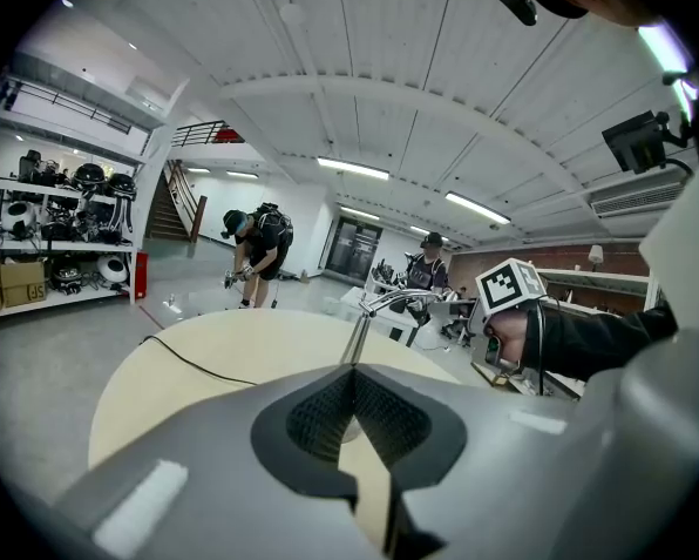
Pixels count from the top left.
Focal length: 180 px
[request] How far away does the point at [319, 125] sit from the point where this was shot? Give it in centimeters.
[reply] 225.8
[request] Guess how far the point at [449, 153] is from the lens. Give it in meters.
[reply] 1.987
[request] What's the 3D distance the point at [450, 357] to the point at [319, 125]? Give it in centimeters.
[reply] 455.1
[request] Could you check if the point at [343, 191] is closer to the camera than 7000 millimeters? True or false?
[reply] True
